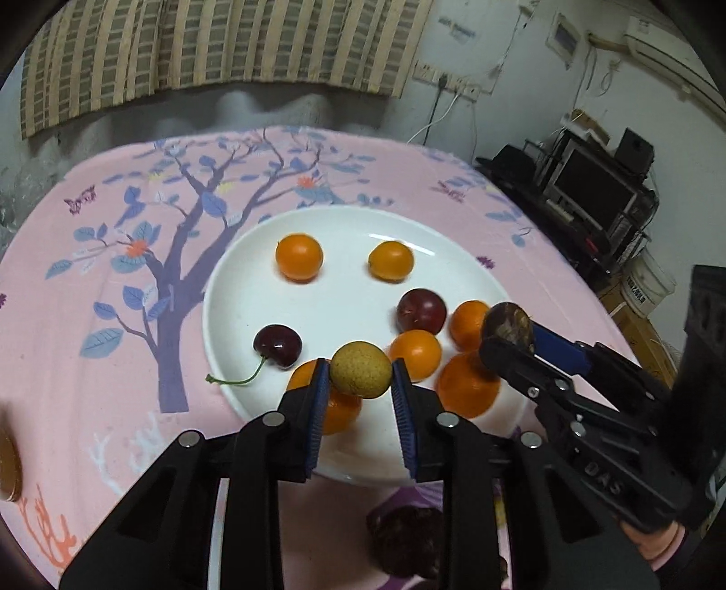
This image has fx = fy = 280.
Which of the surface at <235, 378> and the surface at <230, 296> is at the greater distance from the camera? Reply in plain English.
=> The surface at <230, 296> lies farther out.
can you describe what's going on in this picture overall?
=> a black gripper is reaching over a table with a pink, tree-patterned cloth, where several round items sit on a dish. behind the table there's a pale wall with sockets and cables, and a dark screen stands off to the right.
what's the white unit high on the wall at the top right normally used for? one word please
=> cooling
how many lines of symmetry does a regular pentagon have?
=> five lines
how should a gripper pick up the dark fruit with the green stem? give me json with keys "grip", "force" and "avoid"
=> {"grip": "close both fingers around the sides of the fruit", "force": "gentle", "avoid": "squashing the fruit or pulling on the stem"}
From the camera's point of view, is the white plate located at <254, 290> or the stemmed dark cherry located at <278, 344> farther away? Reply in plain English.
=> The white plate, I'd say.
